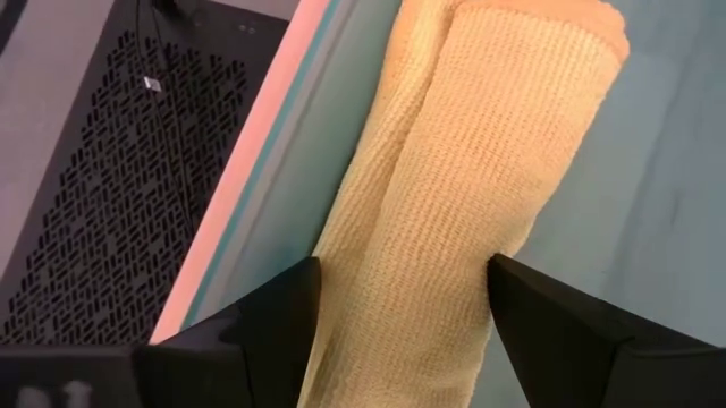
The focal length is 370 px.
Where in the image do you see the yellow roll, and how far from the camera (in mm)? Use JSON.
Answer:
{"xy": [455, 227], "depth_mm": 97}

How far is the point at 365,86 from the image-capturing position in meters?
0.111

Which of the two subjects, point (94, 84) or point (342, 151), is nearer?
point (342, 151)

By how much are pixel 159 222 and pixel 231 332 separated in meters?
0.371

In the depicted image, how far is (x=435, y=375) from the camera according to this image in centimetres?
10.2

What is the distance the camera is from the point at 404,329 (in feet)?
0.326

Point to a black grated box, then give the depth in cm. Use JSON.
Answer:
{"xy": [114, 180], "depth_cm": 39.0}

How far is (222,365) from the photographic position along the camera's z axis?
0.169ft

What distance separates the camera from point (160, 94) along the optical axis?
0.405 metres

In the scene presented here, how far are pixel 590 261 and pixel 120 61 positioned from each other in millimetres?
494

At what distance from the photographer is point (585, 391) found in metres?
0.064

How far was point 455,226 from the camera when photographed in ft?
0.317

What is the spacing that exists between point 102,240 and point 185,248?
0.306ft

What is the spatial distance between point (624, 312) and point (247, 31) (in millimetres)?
445

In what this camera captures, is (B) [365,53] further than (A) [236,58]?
No

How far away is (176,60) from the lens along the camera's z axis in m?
0.410

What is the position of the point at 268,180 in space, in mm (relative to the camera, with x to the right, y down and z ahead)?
(-25, -7, 93)

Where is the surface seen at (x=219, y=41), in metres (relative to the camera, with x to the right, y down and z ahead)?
(-0.165, -0.189, 0.412)

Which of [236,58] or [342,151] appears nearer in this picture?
[342,151]
